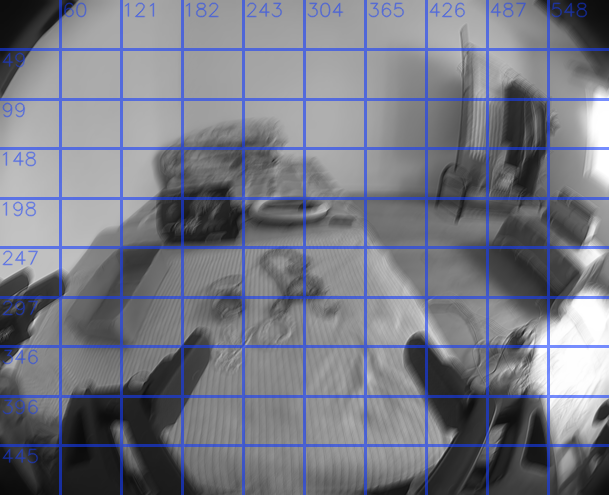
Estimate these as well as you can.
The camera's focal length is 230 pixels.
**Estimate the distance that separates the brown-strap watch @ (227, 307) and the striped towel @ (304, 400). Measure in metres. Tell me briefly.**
Estimated: 0.222 m.

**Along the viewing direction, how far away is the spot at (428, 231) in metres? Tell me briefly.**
Close to 1.367 m.

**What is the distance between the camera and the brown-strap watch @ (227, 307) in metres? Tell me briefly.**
Around 0.407 m.

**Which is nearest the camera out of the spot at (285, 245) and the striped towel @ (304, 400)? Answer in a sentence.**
It's the striped towel @ (304, 400).

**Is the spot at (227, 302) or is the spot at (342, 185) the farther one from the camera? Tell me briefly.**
Farther: the spot at (342, 185)

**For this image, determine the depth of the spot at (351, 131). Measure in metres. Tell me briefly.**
Somewhere near 1.607 m.

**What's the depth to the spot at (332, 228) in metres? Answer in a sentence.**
The camera is 0.658 m from the spot at (332, 228).

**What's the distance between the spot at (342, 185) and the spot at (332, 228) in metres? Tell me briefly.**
Around 1.352 m.

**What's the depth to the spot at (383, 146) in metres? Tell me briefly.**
Roughly 1.695 m from the viewpoint.

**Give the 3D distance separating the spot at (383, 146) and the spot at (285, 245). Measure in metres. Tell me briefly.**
Around 1.612 m, point to point.

